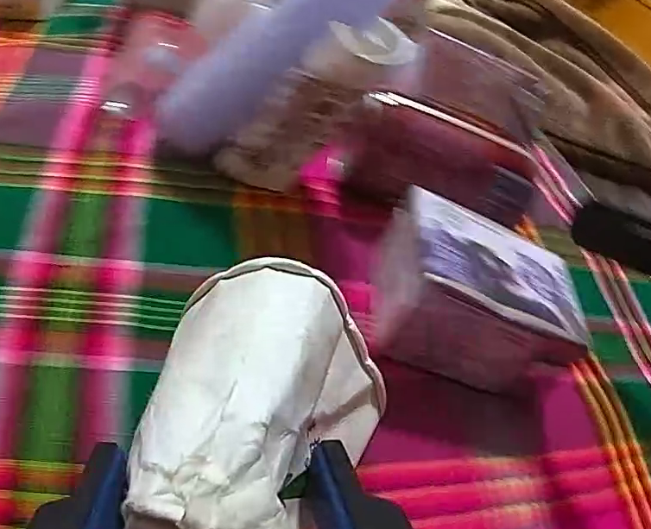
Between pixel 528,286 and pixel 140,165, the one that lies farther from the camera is pixel 140,165.
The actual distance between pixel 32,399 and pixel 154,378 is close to 34 millimeters.
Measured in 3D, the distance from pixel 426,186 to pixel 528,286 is 75 millimeters.
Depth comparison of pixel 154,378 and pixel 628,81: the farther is pixel 628,81.
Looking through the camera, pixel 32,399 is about 118 millimeters away.
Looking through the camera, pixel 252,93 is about 194 millimeters away.
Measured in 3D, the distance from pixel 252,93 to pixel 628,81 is 1276 millimeters.
